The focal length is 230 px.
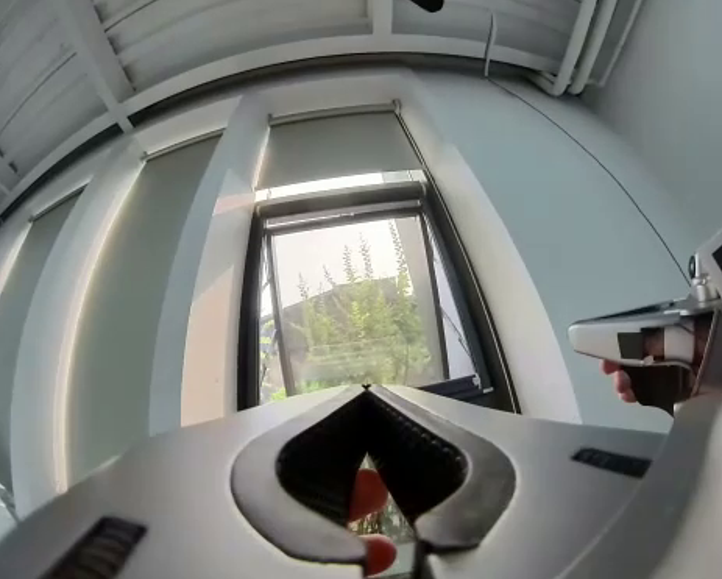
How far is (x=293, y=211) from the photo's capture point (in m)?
0.900

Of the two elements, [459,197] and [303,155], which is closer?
[459,197]

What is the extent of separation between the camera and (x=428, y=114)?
2.557 feet

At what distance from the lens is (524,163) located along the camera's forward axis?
0.622 meters

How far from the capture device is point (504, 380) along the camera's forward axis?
56.1 cm

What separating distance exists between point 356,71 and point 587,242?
1309 mm

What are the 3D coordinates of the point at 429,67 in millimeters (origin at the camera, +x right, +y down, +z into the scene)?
(401, -1311, 1021)

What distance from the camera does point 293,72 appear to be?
0.978 m

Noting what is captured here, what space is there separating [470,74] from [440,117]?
2.560ft

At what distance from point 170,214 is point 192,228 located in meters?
0.510

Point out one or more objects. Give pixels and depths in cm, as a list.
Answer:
- grey screen [336,150]: 95.4 cm

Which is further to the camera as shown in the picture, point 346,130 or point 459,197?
point 346,130

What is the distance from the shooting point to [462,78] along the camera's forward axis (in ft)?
3.148

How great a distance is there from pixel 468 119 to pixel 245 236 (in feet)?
3.151

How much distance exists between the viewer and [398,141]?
0.968 meters

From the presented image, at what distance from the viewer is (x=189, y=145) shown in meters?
1.042

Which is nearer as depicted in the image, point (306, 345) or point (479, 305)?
point (479, 305)

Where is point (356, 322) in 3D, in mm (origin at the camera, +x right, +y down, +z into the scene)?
(-20, 135, 964)
